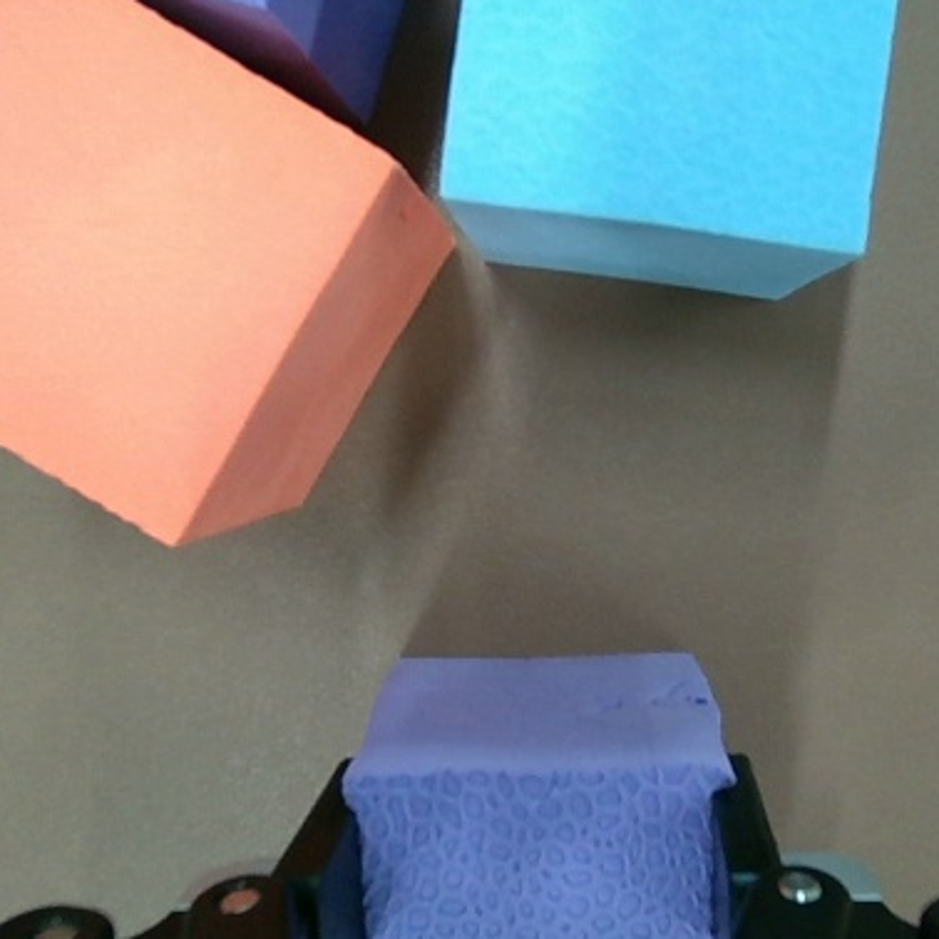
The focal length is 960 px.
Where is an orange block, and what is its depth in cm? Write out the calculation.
Pixel: (117, 254)
Opposite edges: (18, 453), (245, 71)
Span in pixels = sqrt((245 - 18)^2 + (453 - 71)^2) = 444 px
Physical span ≈ 6.1 cm
Depth = focal length * physical span / span in pixels = 960 * 6.1 / 444 = 13.2 cm
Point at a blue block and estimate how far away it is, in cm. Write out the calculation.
Pixel: (676, 38)
Opposite edges: (464, 25), (885, 80)
Span in pixels = sqrt((885 - 464)^2 + (80 - 25)^2) = 425 px
Physical span ≈ 5.7 cm
Depth = focal length * physical span / span in pixels = 960 * 5.7 / 425 = 12.9 cm
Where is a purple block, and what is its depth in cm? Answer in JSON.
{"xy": [527, 793], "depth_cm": 13.5}
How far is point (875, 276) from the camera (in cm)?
18.9
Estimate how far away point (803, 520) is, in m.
0.19
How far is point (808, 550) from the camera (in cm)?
19.2
